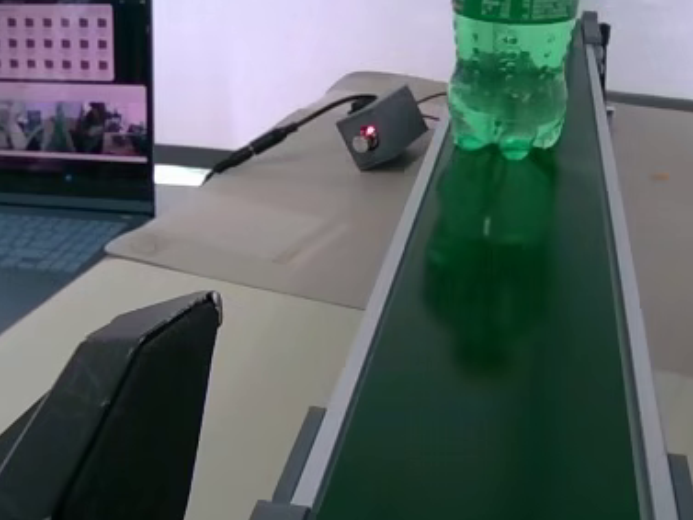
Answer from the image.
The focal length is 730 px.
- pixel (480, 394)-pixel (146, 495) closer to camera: pixel (146, 495)
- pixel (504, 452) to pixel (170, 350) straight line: 12.5 centimeters
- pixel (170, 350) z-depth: 8.5 centimeters
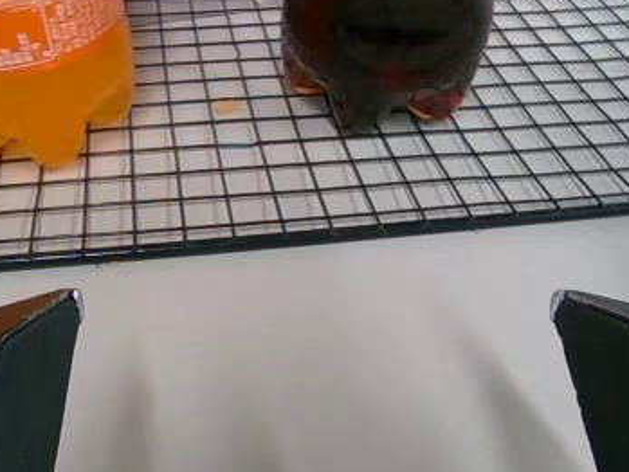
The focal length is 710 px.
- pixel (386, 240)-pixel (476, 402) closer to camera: pixel (476, 402)
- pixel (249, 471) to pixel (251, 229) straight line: 7.2 centimeters
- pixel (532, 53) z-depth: 27.8 centimeters
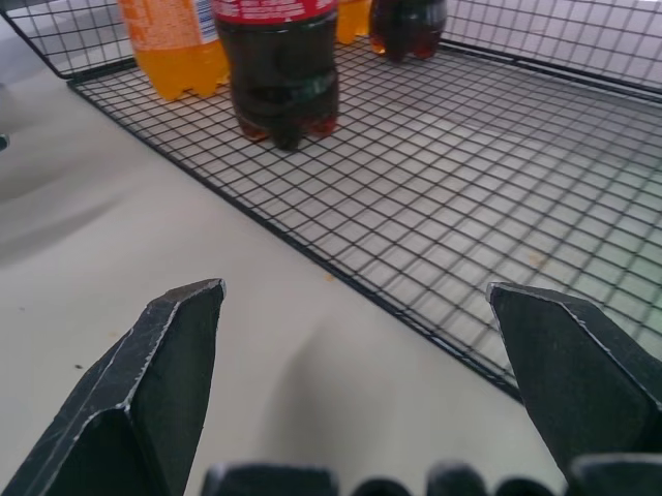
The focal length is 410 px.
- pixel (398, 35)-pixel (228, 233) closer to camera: pixel (228, 233)
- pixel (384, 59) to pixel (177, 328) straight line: 34.0 centimeters
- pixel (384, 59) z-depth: 35.2 centimeters
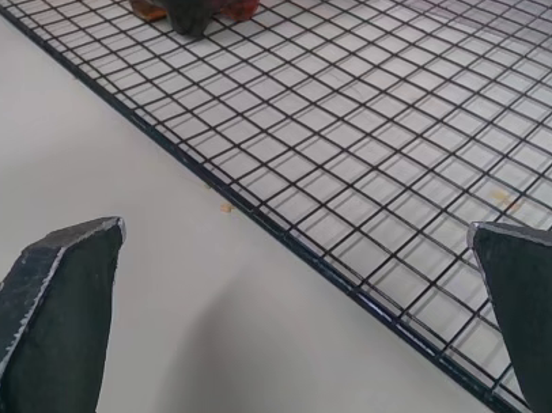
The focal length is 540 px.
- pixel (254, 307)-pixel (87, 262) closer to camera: pixel (87, 262)
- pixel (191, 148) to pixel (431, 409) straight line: 10.7 centimeters
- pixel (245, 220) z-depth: 16.2 centimeters
